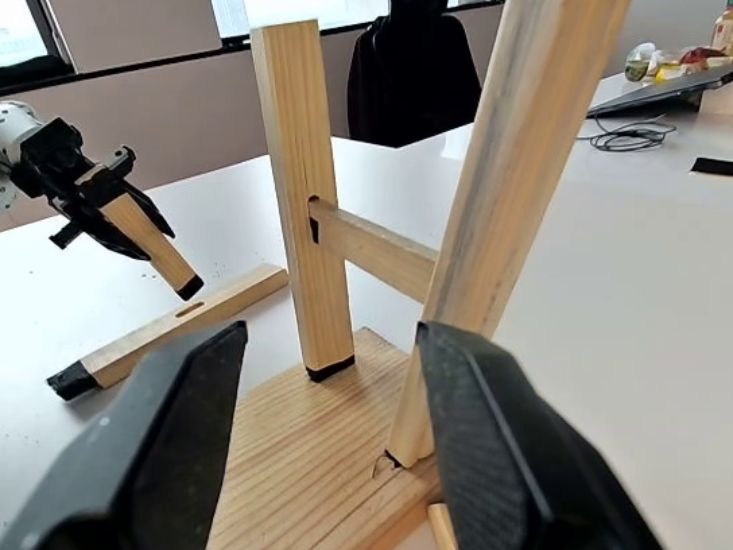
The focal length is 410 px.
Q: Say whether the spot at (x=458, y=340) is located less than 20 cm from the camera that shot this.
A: Yes.
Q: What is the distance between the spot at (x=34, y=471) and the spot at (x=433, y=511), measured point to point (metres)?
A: 0.271 m.
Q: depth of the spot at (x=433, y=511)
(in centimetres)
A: 20.4 cm.
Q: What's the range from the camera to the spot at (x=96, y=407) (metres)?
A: 0.307 m.
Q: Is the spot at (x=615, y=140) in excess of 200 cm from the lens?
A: No.
